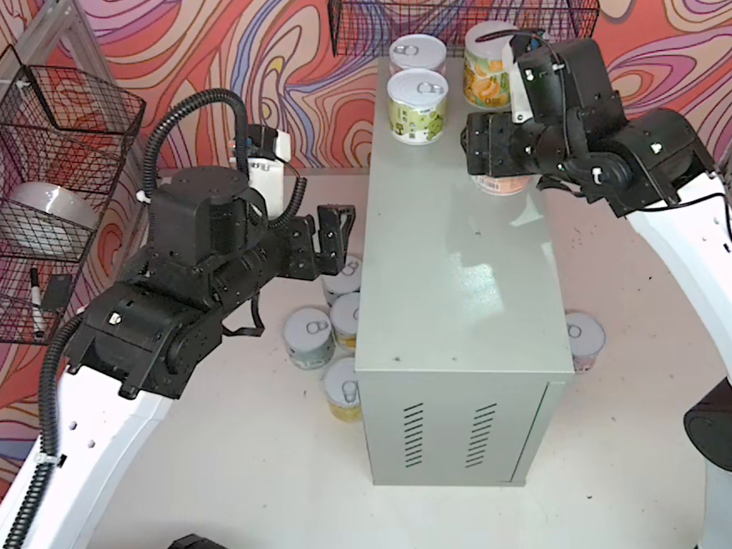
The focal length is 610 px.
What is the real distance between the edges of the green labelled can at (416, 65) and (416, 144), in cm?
10.0
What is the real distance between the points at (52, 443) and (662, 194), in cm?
46.1
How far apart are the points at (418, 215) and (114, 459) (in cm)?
40.0
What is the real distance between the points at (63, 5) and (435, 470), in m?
0.879
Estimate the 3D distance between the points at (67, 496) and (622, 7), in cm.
101.3
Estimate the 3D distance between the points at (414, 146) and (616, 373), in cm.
49.6
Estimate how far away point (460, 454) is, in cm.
76.0
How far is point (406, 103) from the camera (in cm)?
74.0
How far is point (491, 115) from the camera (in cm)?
62.5
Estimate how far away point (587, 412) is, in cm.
93.0
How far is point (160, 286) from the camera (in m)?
0.473
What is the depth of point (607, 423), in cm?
90.7
